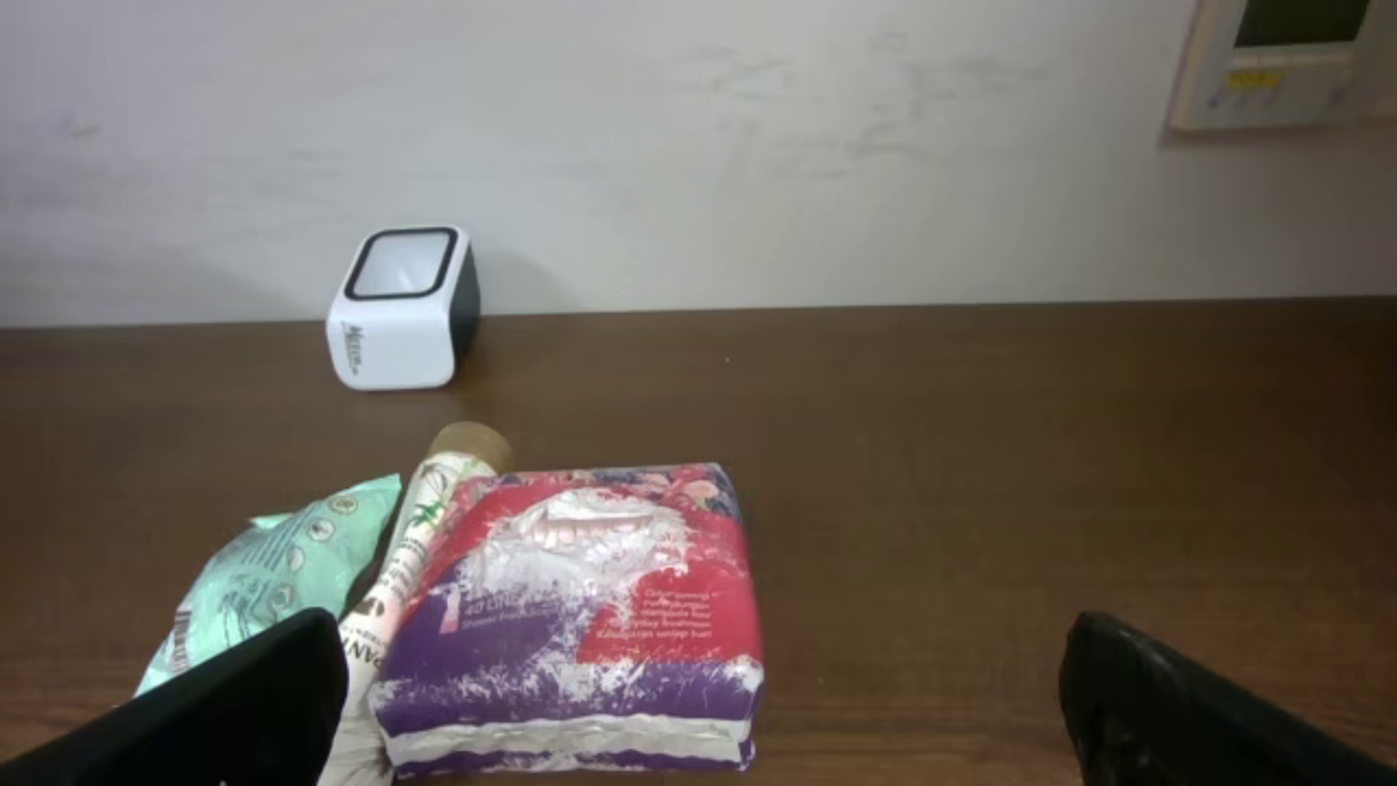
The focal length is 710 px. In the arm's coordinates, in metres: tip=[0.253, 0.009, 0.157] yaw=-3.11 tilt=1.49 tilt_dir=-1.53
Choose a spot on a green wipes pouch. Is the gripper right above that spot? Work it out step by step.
Green wipes pouch: pixel (289, 566)
Spot straight below the gripper: below the picture
Error right in the picture ≈ -0.176 m
Error up in the picture ≈ 0.155 m
Picture right, in the arm's axes = (cos(yaw), sin(yaw)) = (cos(-3.11), sin(-3.11)) = (-1.000, -0.032)
Picture up, in the arm's axes = (-sin(yaw), cos(yaw)) = (0.032, -1.000)
Move = error right × picture right + error up × picture up = -0.176 × (-1.000, -0.032) + 0.155 × (0.032, -1.000) = (0.181, -0.149) m
Goal = tip + move = (0.253, 0.009) + (0.181, -0.149) = (0.434, -0.140) m
Distance to move = √(0.181² + (-0.149)²) = 0.234 m
Lined up (within 0.02 m)? 0.234 ≥ 0.02, so no
